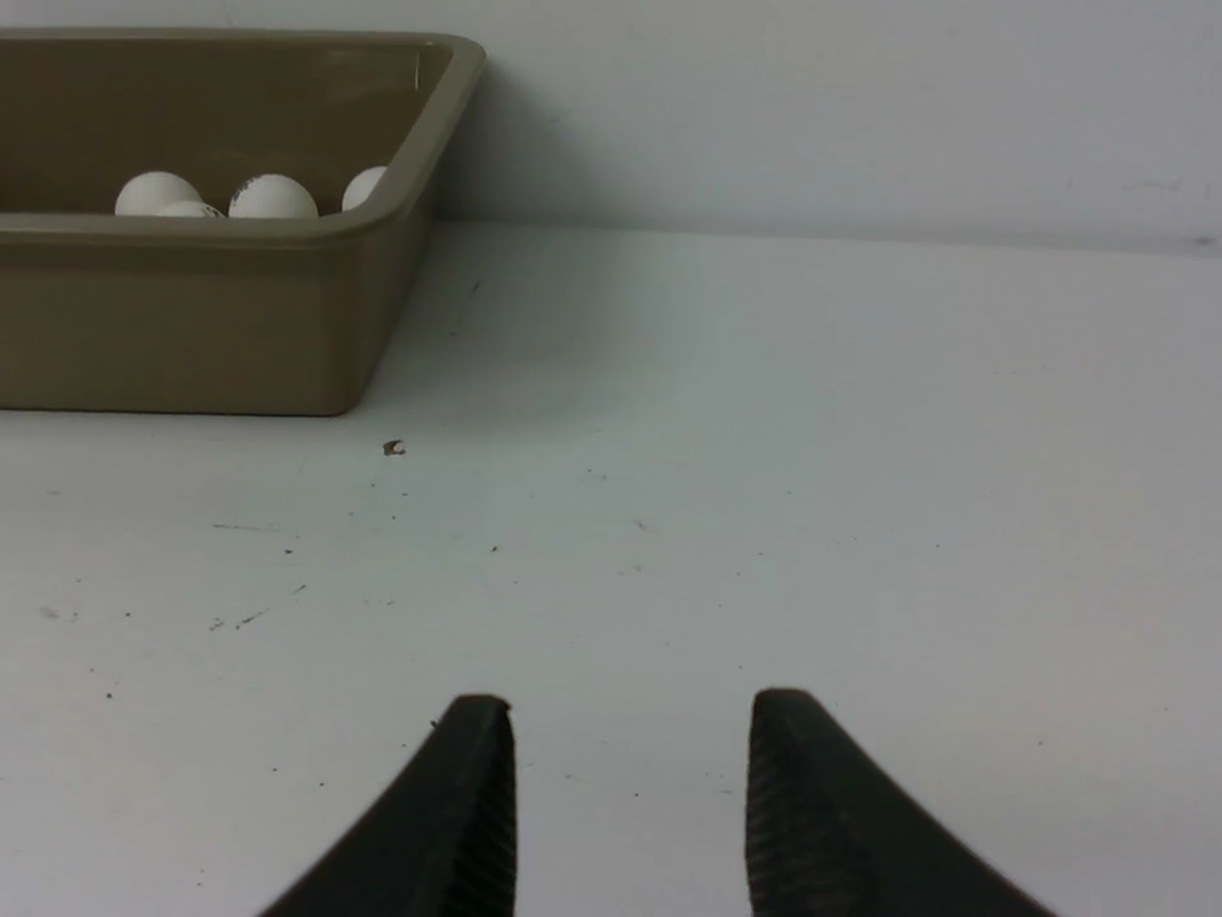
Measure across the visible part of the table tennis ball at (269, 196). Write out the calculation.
Real size ≈ 3.4 cm
Edge pixels: (234, 196), (311, 196)
Size in pixels = 311 − 234 = 77 px
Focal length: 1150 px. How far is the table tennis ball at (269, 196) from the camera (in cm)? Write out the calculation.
Distance = focal length × real size ÷ size in pixels = 1150 × 3.4 ÷ 77 = 50.8 cm
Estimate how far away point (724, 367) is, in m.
0.470
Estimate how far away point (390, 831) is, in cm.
8.8
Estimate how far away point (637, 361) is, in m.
0.476
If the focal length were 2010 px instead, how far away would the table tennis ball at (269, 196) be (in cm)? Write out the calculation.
Distance = focal length × real size ÷ size in pixels = 2010 × 3.4 ÷ 77 = 88.8 cm
